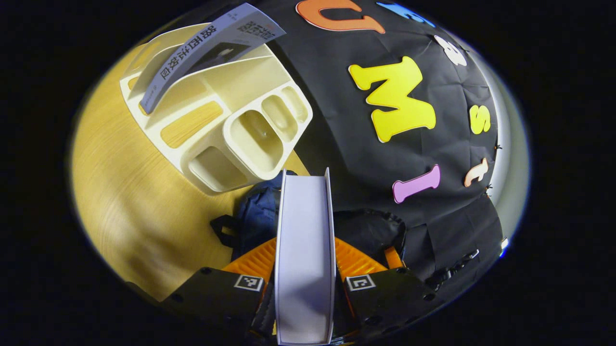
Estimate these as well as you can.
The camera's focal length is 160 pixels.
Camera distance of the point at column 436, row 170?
The z-distance from the camera to the point at column 436, row 170 is 20.3 inches.
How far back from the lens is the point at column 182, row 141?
From where the picture was taken, the point at column 182, row 141 is about 7.7 inches away.
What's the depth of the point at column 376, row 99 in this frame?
From the viewpoint of this photo, the point at column 376, row 99 is 16.8 inches away.
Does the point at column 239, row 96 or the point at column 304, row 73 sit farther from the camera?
In terms of distance to the camera, between the point at column 239, row 96 and the point at column 304, row 73 the larger belongs to the point at column 304, row 73.
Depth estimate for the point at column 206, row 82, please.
Looking through the camera, the point at column 206, row 82 is about 9.3 inches away.
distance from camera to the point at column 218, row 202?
The z-distance from the camera to the point at column 218, row 202 is 9.6 inches.
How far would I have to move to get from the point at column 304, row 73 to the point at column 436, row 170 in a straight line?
The estimated distance from the point at column 436, row 170 to the point at column 304, row 73 is 27.9 inches.
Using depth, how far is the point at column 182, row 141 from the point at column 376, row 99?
Taking depth into account, the point at column 182, row 141 and the point at column 376, row 99 are 22.2 inches apart.
